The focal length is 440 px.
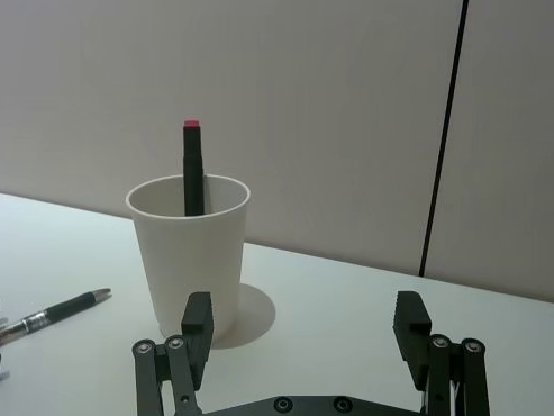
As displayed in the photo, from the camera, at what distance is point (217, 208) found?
1.163 ft

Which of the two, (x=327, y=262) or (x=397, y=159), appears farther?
(x=327, y=262)

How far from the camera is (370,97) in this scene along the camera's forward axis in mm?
393

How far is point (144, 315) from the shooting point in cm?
36.8

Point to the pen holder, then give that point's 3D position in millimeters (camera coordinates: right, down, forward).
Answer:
(189,263), at (-58, 37, 294)

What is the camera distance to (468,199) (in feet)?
1.292

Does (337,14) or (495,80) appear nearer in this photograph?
(495,80)

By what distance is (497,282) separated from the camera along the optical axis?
1.352 ft

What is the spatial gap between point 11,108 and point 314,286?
44.6 cm

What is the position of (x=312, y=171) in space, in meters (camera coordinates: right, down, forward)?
(0.036, -0.036, 0.439)

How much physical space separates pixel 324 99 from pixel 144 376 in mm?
321

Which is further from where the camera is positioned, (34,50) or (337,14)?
(34,50)

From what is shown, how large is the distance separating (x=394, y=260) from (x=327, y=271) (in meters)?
0.069

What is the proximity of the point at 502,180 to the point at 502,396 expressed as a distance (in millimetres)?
177

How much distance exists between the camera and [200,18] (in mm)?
423

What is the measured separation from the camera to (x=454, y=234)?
0.410 meters

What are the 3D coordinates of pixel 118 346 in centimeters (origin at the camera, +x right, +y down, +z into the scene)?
(-12.0, 10.5, 33.1)

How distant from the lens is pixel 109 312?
37.1cm
